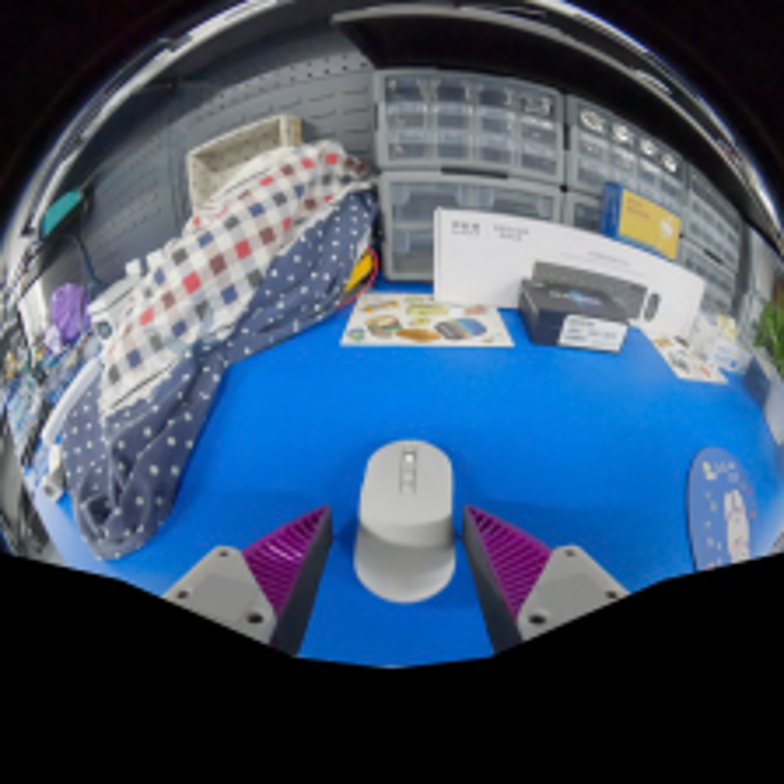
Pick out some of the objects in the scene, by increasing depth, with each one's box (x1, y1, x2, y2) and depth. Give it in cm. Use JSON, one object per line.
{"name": "white computer mouse", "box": [354, 441, 455, 602], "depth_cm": 17.4}
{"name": "checkered cloth", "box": [102, 140, 371, 416], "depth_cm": 27.7}
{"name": "black small box", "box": [518, 280, 626, 354], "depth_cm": 32.2}
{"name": "clear plastic drawer cabinet", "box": [564, 192, 602, 234], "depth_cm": 34.7}
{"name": "white long box", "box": [434, 210, 704, 340], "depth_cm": 37.7}
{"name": "clear plastic drawer cabinet", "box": [378, 172, 560, 280], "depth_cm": 39.3}
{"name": "sticker sheet", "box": [343, 290, 514, 346], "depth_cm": 41.2}

